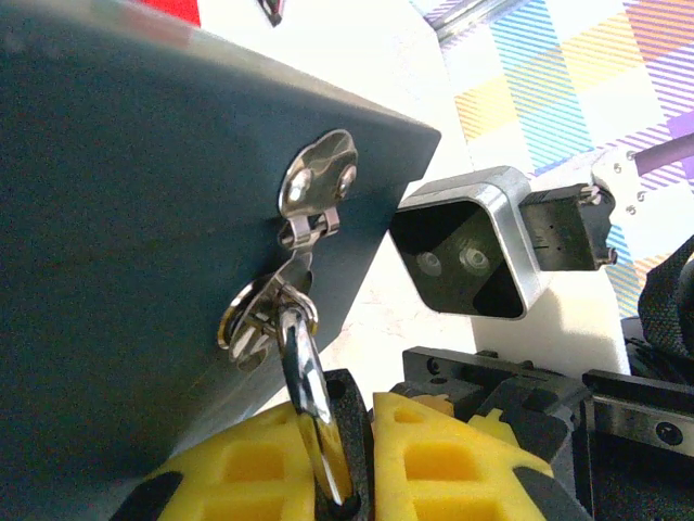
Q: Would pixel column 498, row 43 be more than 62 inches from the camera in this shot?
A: nope
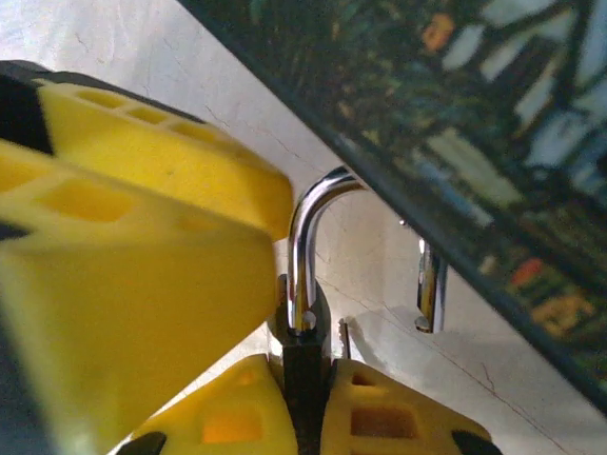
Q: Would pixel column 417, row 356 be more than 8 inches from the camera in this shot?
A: nope
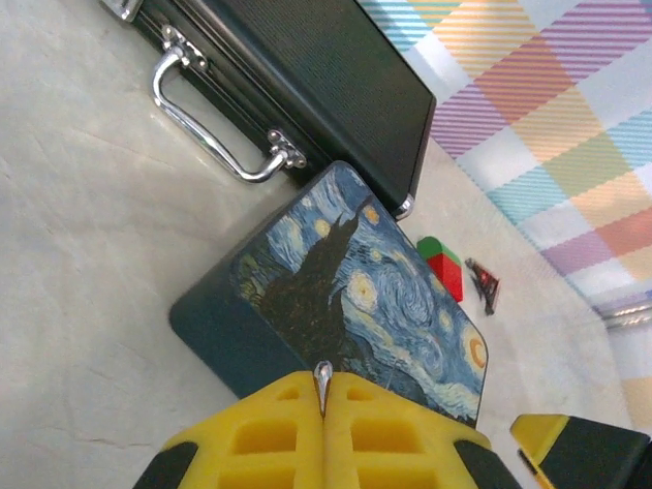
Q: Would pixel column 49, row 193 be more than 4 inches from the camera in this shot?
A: yep
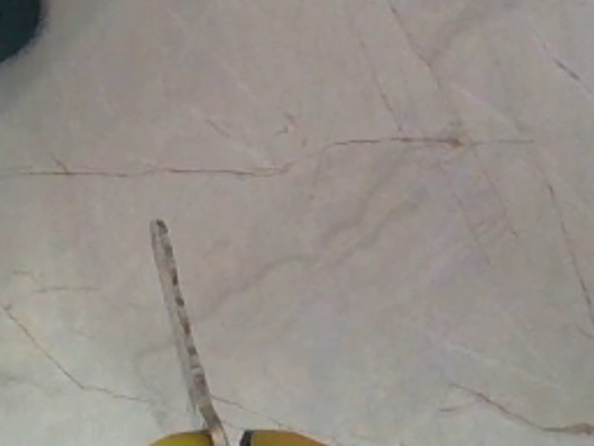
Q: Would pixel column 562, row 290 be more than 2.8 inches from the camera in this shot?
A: yep
